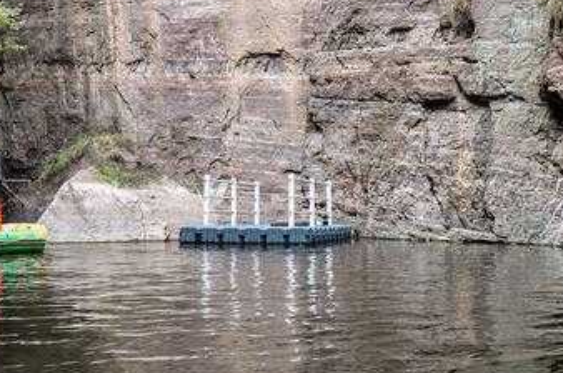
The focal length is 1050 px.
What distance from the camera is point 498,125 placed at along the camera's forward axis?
2777 centimetres

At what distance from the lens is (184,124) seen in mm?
37294

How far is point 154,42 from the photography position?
125ft

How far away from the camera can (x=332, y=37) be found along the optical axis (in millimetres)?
32374

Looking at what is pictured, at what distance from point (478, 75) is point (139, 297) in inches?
700

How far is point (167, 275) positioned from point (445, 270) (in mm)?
4438

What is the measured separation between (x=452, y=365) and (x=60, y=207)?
83.2 feet

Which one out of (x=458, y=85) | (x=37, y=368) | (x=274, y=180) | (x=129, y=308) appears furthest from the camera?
(x=274, y=180)

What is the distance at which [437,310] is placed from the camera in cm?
1087

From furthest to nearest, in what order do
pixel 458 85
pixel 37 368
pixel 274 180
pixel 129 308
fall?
pixel 274 180 → pixel 458 85 → pixel 129 308 → pixel 37 368

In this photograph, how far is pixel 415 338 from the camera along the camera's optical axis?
8.68 meters

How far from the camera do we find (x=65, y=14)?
40494 mm

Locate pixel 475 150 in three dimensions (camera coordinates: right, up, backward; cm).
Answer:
(513, 95, -2825)

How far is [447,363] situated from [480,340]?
4.13 feet

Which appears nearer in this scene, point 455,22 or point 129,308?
point 129,308

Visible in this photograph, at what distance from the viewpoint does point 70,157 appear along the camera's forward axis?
38339 mm

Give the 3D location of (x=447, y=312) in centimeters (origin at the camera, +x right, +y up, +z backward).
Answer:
(166, -127, -1072)

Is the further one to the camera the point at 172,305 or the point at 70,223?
the point at 70,223

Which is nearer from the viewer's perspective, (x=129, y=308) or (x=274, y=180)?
(x=129, y=308)

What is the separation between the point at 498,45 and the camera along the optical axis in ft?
92.3

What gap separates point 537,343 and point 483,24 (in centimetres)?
2118

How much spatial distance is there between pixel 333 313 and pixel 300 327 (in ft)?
3.73

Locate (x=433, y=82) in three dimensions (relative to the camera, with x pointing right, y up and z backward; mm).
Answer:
(4204, 2889, -29403)
